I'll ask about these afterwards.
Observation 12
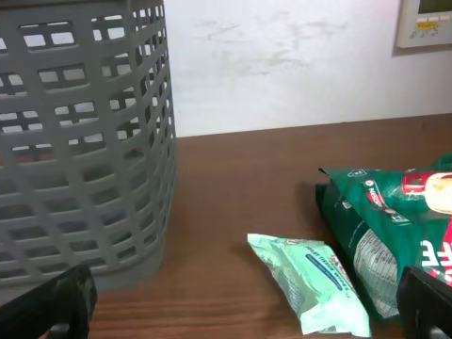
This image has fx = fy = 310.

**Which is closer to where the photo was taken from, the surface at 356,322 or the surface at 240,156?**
the surface at 356,322

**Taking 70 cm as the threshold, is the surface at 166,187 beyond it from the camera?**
no

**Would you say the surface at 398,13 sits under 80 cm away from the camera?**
yes

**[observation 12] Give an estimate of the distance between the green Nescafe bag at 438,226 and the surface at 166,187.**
28.1 cm

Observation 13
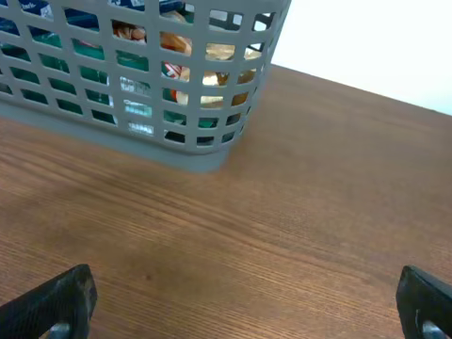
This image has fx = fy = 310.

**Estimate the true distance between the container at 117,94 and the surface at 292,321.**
23.4 cm

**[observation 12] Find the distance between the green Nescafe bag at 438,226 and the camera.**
24.9 cm

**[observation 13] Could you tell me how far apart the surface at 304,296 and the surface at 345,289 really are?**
3.9 cm

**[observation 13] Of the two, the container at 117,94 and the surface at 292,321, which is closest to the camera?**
the surface at 292,321

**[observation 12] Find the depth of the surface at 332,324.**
21.5 cm

